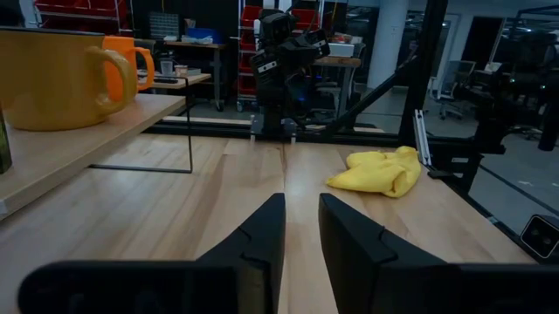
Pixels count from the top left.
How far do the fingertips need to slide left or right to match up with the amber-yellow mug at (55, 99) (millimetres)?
left: 236 mm
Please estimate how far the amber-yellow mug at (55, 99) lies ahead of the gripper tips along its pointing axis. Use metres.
0.185 m
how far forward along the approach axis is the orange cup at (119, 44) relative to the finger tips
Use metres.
0.349 m
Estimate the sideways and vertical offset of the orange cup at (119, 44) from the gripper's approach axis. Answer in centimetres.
left: 25.1 cm; up: 7.5 cm
